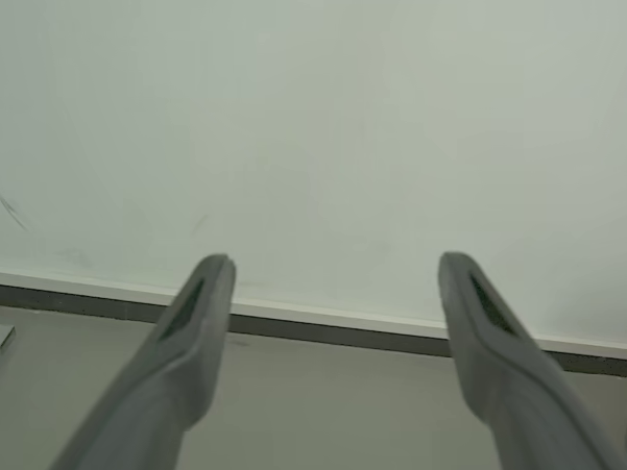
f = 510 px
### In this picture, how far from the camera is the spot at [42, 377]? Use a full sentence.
The spot at [42, 377] lies at roughly 66.1 centimeters from the camera.

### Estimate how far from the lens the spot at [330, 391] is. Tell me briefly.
The depth of the spot at [330, 391] is 73.2 centimeters.

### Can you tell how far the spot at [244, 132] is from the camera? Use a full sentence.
From the viewpoint of this photo, the spot at [244, 132] is 62.3 centimeters away.

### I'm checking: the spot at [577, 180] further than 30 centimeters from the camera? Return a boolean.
True

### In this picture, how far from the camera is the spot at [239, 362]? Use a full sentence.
Looking through the camera, the spot at [239, 362] is about 74.3 centimeters away.

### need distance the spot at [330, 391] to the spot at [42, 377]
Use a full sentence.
In the real scene, the spot at [330, 391] and the spot at [42, 377] are separated by 37.4 centimeters, point to point.

